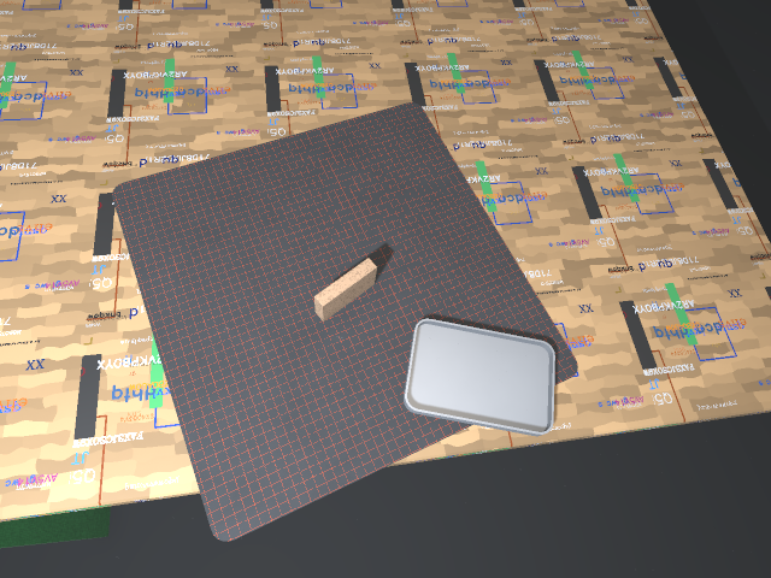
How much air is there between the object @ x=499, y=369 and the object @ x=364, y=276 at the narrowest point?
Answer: 62 mm
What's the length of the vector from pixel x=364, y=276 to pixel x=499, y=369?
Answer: 162 mm
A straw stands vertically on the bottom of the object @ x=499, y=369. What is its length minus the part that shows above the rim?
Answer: 10 mm
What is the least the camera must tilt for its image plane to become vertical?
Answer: 65 degrees
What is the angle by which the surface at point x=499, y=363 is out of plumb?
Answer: 90 degrees
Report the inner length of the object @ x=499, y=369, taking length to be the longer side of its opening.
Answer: 138 mm
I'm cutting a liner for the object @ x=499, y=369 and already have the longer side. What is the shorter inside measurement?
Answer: 88 mm
